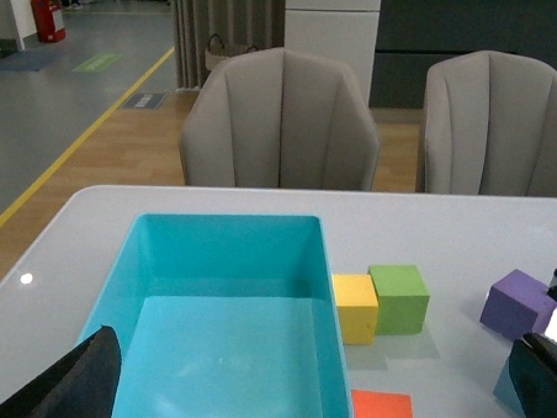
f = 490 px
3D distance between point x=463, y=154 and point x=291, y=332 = 65.3 cm.
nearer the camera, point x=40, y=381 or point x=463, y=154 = Point x=40, y=381.
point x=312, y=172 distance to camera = 103.9 cm.
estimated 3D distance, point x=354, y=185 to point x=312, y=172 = 9.1 cm.
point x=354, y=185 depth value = 102.6 cm.
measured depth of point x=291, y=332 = 59.3 cm.
